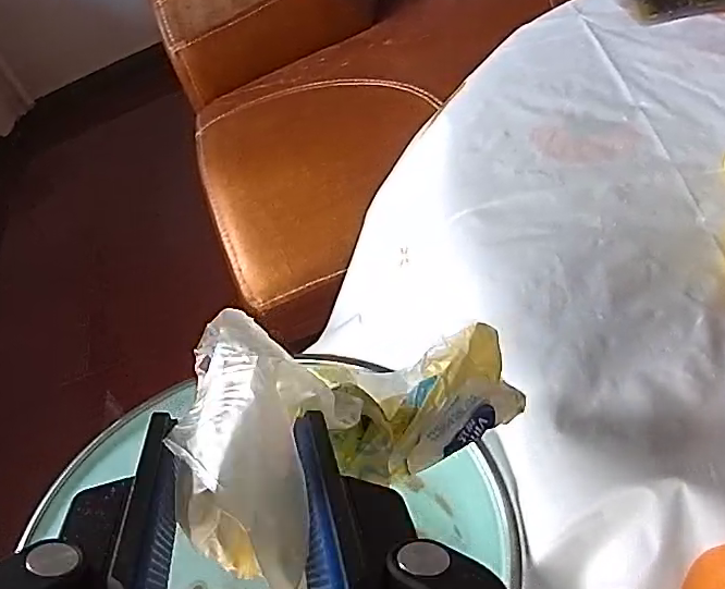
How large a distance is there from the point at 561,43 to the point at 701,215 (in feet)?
0.700

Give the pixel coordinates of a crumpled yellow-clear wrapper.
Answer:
(248, 445)

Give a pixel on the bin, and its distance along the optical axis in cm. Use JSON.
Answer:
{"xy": [494, 512], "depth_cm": 23.8}

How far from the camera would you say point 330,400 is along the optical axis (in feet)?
0.418

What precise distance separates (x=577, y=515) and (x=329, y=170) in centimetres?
74.7

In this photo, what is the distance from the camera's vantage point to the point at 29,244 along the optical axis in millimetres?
1846

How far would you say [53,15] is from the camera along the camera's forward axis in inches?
89.24

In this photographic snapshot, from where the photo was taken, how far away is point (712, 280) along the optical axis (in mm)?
275

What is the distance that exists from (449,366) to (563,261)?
145 mm

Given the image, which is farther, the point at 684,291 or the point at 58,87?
the point at 58,87

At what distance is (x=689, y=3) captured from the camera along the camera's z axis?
458 mm

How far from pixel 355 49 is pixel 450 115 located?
0.755m

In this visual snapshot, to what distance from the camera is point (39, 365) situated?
1.415 m

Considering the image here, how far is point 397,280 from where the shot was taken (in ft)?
1.832

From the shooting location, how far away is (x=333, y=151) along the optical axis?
925 mm

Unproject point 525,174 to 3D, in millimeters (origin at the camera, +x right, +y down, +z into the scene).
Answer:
(91, -64, 359)

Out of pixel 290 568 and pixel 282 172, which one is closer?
pixel 290 568

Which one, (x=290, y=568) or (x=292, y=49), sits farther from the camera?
(x=292, y=49)

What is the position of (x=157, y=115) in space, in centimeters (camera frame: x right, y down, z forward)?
(-72.7, -64.7, 228.4)

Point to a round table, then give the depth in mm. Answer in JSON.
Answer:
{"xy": [614, 316], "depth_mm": 268}
